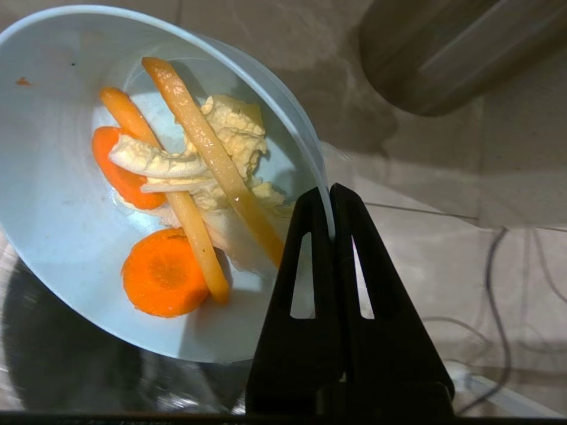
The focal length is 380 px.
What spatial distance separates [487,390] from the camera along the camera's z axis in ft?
1.775

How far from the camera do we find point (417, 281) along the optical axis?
618 millimetres

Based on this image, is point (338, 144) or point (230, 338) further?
point (338, 144)

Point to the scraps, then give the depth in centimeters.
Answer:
(184, 188), 13.8 centimeters

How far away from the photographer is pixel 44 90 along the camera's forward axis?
121 mm

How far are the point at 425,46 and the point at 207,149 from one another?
0.475 m

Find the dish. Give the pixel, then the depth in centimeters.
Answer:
(35, 195), 13.7 centimeters

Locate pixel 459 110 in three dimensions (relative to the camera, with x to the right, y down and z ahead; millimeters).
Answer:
(319, -186, 674)

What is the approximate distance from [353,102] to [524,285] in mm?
451

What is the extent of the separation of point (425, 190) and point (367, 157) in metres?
0.118

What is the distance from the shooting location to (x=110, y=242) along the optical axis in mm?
156

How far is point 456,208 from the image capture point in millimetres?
649

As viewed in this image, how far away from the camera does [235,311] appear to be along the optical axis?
0.152m

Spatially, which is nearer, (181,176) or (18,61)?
(18,61)

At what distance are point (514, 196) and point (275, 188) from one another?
0.577 metres

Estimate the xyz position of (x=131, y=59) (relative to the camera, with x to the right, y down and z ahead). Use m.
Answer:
(-0.050, -0.051, 0.127)

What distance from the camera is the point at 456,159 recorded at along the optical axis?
0.664 m

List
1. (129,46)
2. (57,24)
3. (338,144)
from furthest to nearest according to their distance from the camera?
(338,144), (129,46), (57,24)

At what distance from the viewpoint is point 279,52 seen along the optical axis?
24.50 inches
